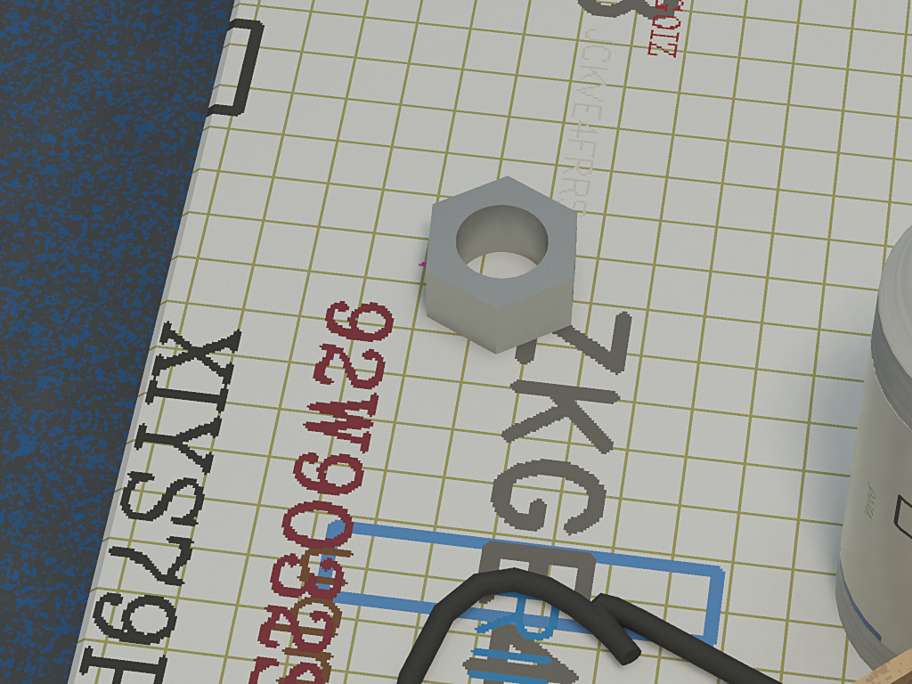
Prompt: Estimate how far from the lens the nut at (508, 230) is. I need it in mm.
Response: 961 mm

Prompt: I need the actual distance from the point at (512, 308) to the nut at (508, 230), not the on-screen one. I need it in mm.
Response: 33 mm

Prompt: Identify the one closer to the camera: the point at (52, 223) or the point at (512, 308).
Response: the point at (512, 308)

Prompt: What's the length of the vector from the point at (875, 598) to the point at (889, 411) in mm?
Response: 72 mm

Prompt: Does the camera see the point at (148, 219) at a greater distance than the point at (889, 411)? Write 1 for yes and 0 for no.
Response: 1

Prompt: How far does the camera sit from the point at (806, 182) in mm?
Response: 982 mm

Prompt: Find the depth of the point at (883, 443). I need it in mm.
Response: 824 mm

